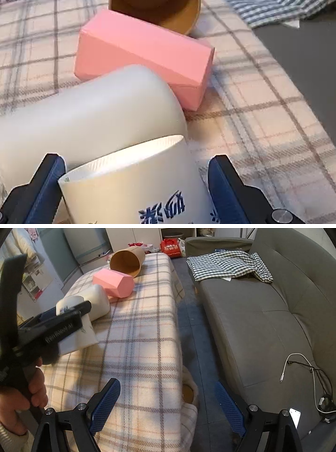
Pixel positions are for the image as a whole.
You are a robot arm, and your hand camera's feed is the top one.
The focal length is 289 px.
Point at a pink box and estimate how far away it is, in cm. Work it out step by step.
Location: (147, 57)
Edge pixels: (78, 40), (209, 78)
Apparent size = sqrt((209 - 78)^2 + (78 - 40)^2) = 136 px
Physical size ≈ 10.0 cm
Depth = focal length * physical size / apparent size = 289 * 10.0 / 136 = 21.2 cm
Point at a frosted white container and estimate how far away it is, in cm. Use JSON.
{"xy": [90, 123], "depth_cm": 14.3}
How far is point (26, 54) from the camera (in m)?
0.309
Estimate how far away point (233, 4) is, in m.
0.712
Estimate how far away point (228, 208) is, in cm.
8.7
